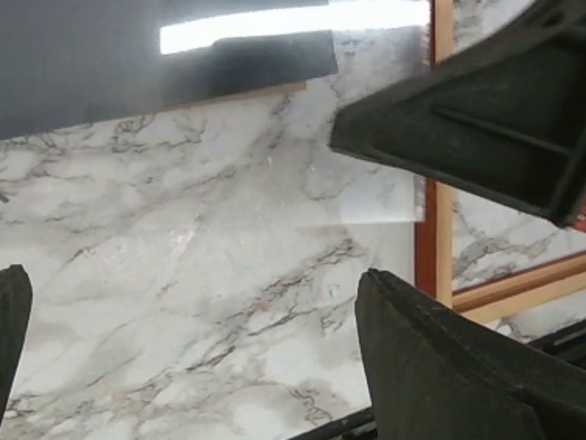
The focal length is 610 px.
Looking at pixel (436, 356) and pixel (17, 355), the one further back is pixel (17, 355).
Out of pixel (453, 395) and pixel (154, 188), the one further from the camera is pixel (154, 188).
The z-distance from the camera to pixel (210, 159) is 317 millimetres.
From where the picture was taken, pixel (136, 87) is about 285 millimetres away.
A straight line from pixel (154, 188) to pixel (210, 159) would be 34 millimetres long.
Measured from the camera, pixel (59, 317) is 288 millimetres away.
